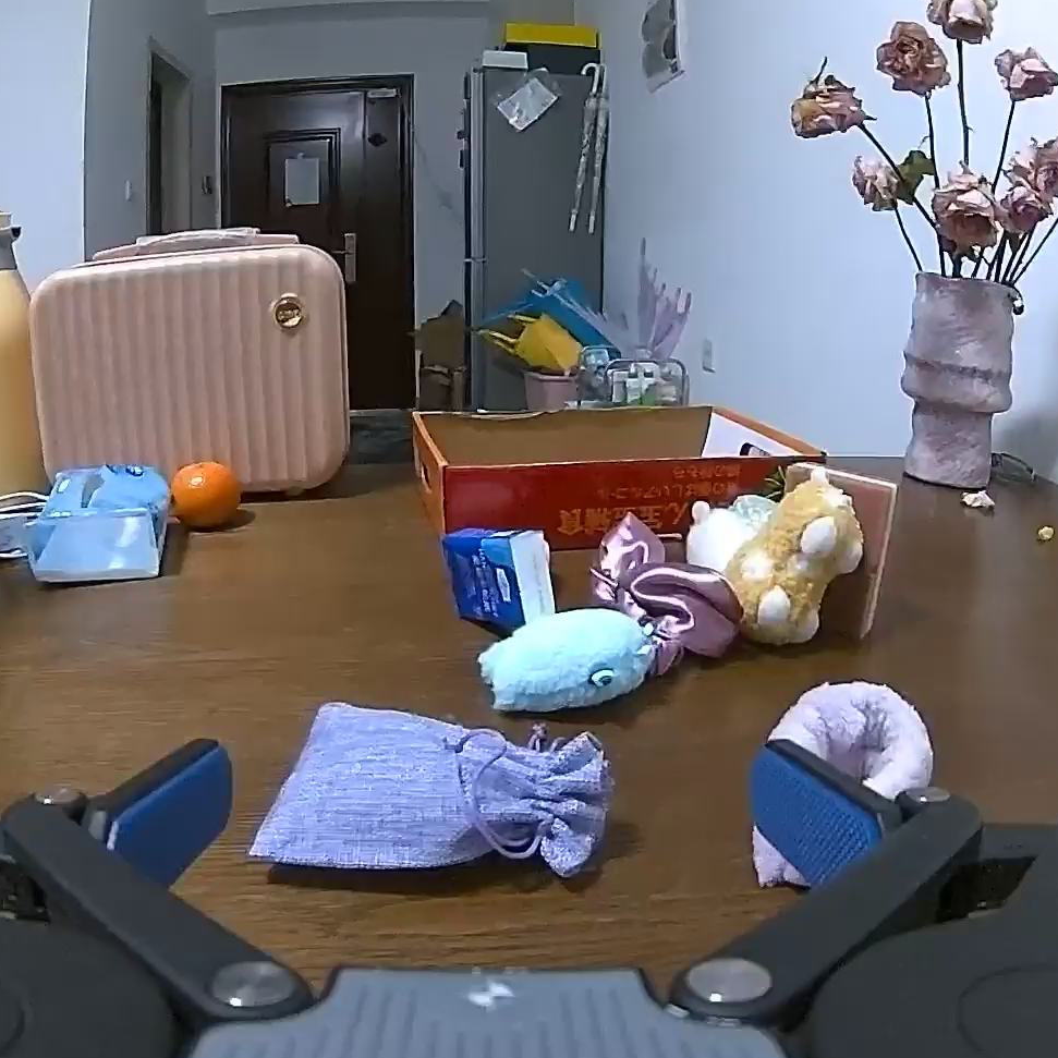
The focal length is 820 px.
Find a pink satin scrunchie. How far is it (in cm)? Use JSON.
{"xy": [689, 603], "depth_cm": 45.0}
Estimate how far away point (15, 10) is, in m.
2.144
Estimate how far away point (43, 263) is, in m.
2.515
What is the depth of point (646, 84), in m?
2.465
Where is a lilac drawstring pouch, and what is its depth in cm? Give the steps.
Location: (386, 790)
Edge pixels: (286, 781), (605, 818)
Apparent size = √((605 - 286)² + (818 - 781)²) = 321 px
Actual size ≈ 12.6 cm
Distance from the camera = focal length · actual size / apparent size = 820 · 12.6 / 321 = 32.2 cm
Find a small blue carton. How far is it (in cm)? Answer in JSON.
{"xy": [500, 573], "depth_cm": 46.9}
